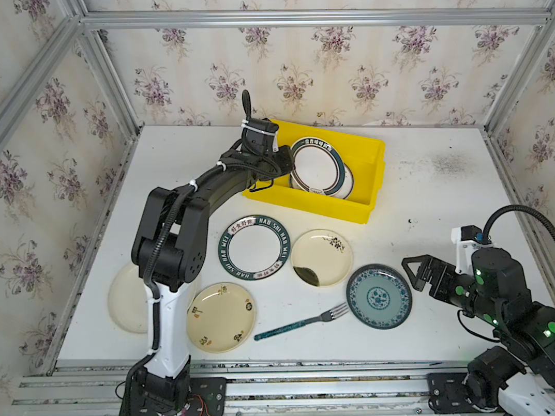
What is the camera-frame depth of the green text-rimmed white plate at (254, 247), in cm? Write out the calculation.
Edges: (229, 271), (278, 223)
True size ≈ 17.1 cm
Size in pixels = √((278 − 229)² + (271 − 223)²) = 69 px
Focal length ≈ 380 px
Distance = focal length × true size / size in pixels = 380 × 17.1 / 69 = 94.2 cm
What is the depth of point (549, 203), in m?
1.036
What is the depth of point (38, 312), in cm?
82.4
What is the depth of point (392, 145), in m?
1.244
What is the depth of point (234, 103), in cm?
122.2
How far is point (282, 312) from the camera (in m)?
0.861
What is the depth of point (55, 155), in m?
0.909
